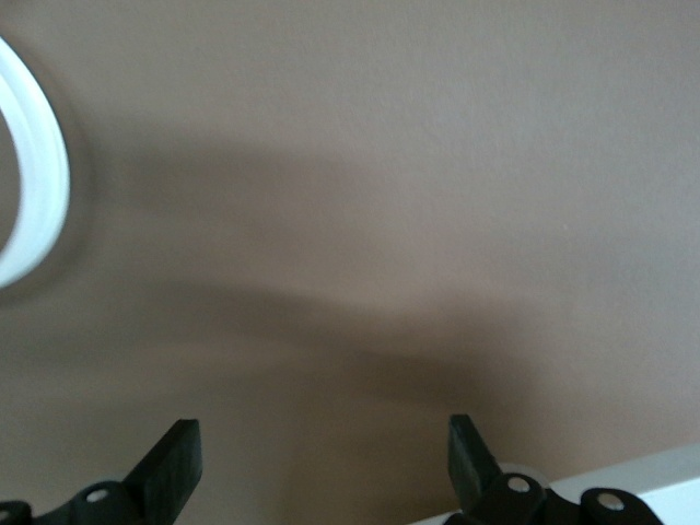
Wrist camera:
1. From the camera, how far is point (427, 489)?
30 cm
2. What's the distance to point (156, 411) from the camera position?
26 cm
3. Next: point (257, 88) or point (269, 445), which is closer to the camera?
point (257, 88)
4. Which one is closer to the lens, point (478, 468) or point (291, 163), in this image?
point (478, 468)
